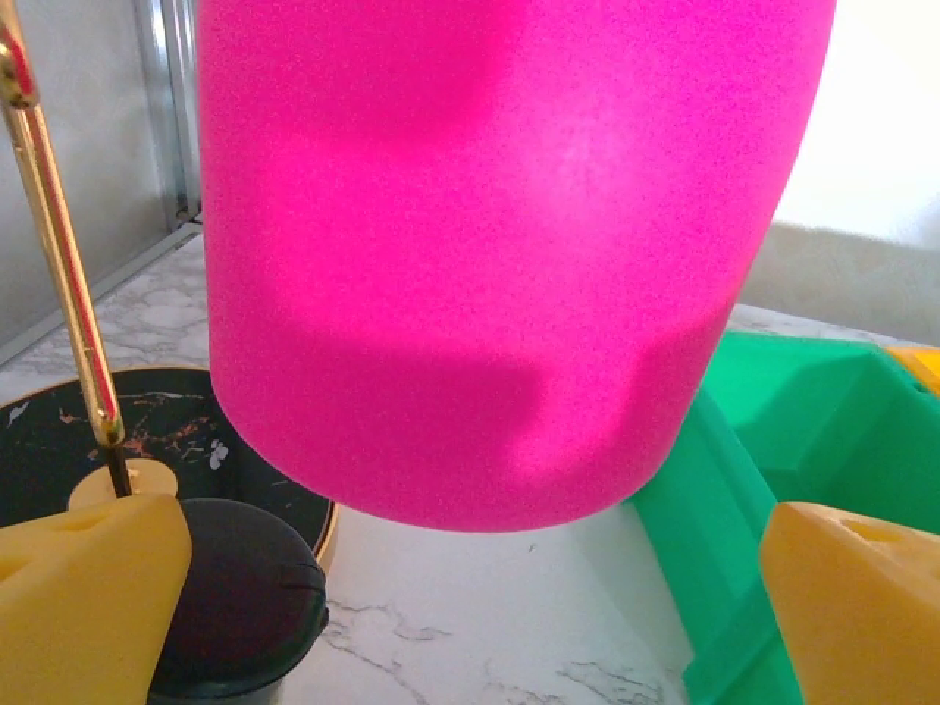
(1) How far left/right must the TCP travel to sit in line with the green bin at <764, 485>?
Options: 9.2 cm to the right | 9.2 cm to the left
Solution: 9.2 cm to the right
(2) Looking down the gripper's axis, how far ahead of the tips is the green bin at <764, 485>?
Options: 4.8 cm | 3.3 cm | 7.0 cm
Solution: 7.0 cm
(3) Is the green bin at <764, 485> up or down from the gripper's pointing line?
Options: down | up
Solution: down
